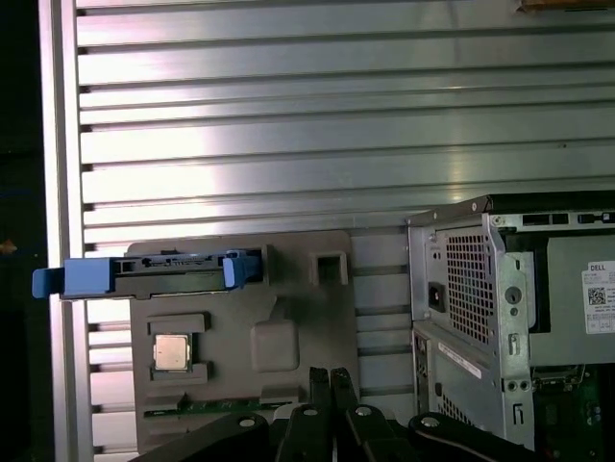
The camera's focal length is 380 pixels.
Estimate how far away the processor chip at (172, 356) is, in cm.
34.9
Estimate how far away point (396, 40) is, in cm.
38.8
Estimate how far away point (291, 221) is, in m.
0.380
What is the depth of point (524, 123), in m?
0.389
